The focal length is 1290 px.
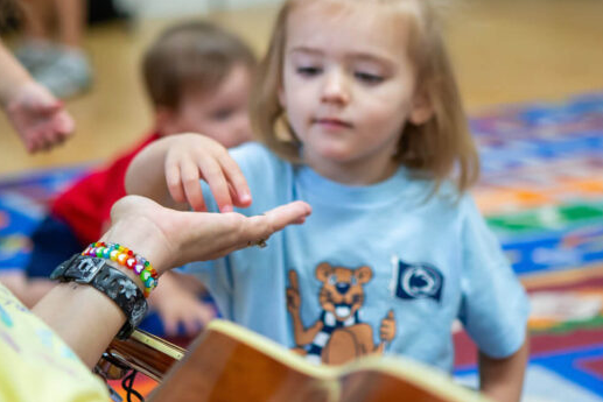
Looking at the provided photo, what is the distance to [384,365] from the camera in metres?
0.66

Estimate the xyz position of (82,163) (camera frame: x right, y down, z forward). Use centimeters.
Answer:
(-60, -10, 355)

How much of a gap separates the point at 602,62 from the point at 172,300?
298 centimetres

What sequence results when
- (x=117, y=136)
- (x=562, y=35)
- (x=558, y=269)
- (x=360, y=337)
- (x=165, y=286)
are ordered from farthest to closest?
(x=562, y=35)
(x=117, y=136)
(x=558, y=269)
(x=165, y=286)
(x=360, y=337)

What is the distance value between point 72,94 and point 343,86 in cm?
308

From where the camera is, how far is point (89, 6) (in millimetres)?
5859

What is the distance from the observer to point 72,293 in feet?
3.12

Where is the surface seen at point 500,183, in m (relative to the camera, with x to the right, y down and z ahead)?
(0.48, -0.04, 3.11)

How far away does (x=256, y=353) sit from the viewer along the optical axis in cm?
80

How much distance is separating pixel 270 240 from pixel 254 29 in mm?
4116

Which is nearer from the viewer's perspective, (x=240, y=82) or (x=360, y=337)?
(x=360, y=337)

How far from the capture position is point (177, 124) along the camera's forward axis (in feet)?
7.41

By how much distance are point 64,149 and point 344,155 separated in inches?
93.1

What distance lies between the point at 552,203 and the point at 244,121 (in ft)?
3.18

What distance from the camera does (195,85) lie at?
2.23 meters

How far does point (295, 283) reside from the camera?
1.48 meters

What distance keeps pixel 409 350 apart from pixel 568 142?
2.08 meters

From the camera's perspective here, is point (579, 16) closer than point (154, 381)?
No

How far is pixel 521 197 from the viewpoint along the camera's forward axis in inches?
118

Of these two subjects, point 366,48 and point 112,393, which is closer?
point 112,393

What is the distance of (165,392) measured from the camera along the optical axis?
0.84 m

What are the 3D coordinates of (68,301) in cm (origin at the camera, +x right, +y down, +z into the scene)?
(-17, 7, 95)

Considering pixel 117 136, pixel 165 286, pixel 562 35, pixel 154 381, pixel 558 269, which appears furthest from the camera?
pixel 562 35
